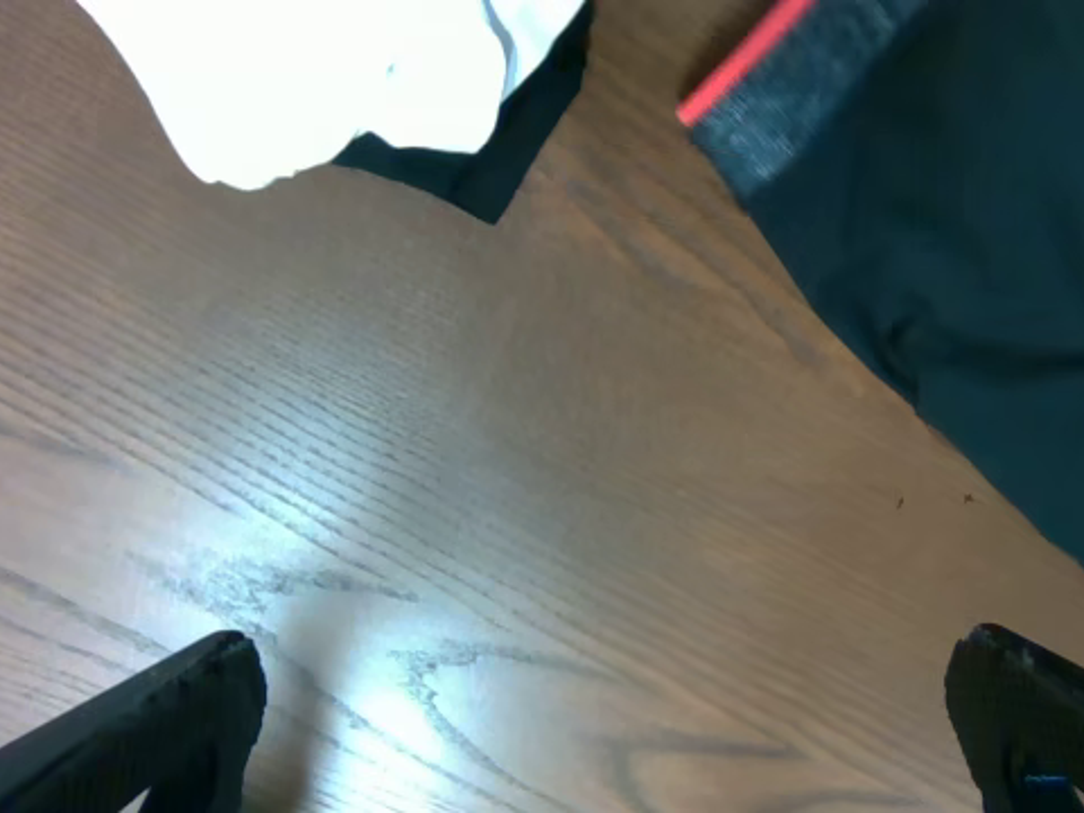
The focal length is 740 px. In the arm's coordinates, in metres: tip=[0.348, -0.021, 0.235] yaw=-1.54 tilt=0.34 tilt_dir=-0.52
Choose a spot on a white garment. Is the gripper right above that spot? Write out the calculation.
White garment: at (274, 77)
Where the gripper would land: (508, 392)
Offset right in the image: about -0.081 m
Offset up in the image: about 0.118 m
Image right, in the arm's axes = (cos(yaw), sin(yaw)) = (cos(-1.54), sin(-1.54)) = (0.031, -1.000)
Image up, in the arm's axes = (-sin(yaw), cos(yaw)) = (1.000, 0.031)
Move = offset right * image right + offset up * image up = -0.081 * (0.031, -1.000) + 0.118 * (1.000, 0.031) = (0.115, 0.085) m
Goal = tip + move = (0.348, -0.021) + (0.115, 0.085) = (0.463, 0.064) m
Length of the move = sqrt(0.115^2 + 0.085^2) = 0.143 m
Lined up (within 0.02 m)? 0.143 >= 0.02, so no
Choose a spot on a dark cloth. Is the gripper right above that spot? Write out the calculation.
Dark cloth: at (1006, 204)
Where the gripper would land: (508, 392)
Offset right in the image: about 0.239 m
Offset up in the image: about 0.089 m
Image right, in the arm's axes = (cos(yaw), sin(yaw)) = (cos(-1.54), sin(-1.54)) = (0.031, -1.000)
Image up, in the arm's axes = (-sin(yaw), cos(yaw)) = (1.000, 0.031)
Move = offset right * image right + offset up * image up = 0.239 * (0.031, -1.000) + 0.089 * (1.000, 0.031) = (0.096, -0.236) m
Goal = tip + move = (0.348, -0.021) + (0.096, -0.236) = (0.444, -0.257) m
Length of the move = sqrt(0.096^2 + (-0.236)^2) = 0.255 m
Lined up (within 0.02 m)? 0.255 >= 0.02, so no
